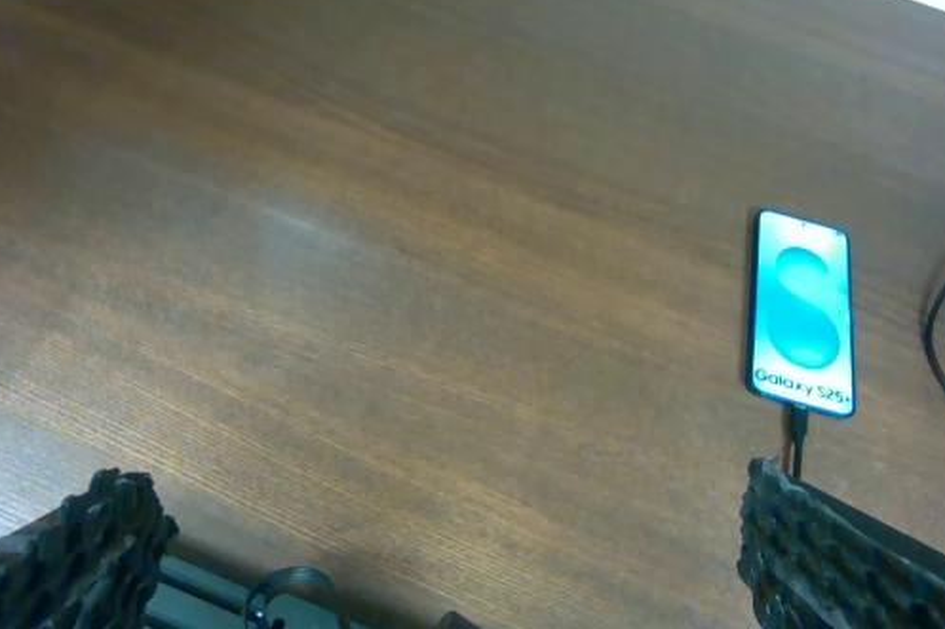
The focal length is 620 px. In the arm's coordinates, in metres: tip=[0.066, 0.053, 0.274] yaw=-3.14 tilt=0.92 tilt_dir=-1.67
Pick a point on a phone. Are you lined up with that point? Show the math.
Phone: at (801, 331)
Spot straight below the gripper: (388, 567)
Offset right in the picture ~ 0.289 m
Offset up in the picture ~ 0.161 m
Picture right, in the arm's axes = (cos(yaw), sin(yaw)) = (cos(-3.14), sin(-3.14)) = (-1.000, -0.002)
Picture up, in the arm's axes = (-sin(yaw), cos(yaw)) = (0.002, -1.000)
Move = offset right * picture right + offset up * picture up = 0.289 * (-1.000, -0.002) + 0.161 * (0.002, -1.000) = (-0.289, -0.162) m
Target = tip + move = (0.066, 0.053) + (-0.289, -0.162) = (-0.223, -0.109) m
Distance to move = sqrt((-0.289)**2 + (-0.162)**2) = 0.331 m
Lined up (within 0.02 m)? 0.331 >= 0.02, so no
